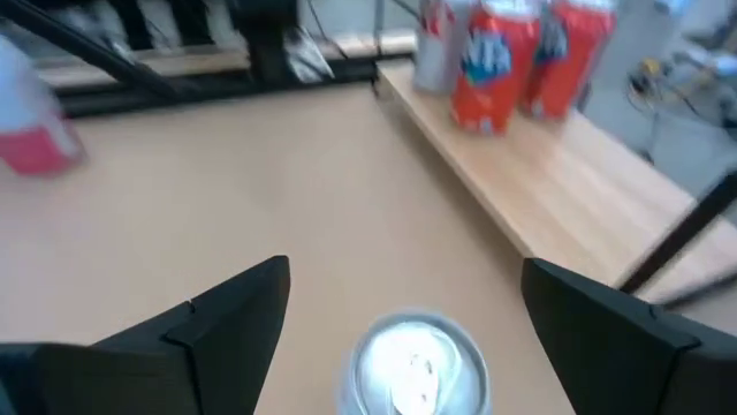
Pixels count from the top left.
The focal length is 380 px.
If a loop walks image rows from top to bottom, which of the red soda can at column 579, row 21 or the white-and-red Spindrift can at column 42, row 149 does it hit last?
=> the white-and-red Spindrift can
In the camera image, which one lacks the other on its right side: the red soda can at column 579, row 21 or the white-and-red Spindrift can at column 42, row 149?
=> the red soda can
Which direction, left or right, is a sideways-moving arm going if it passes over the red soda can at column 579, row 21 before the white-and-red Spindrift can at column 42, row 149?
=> left
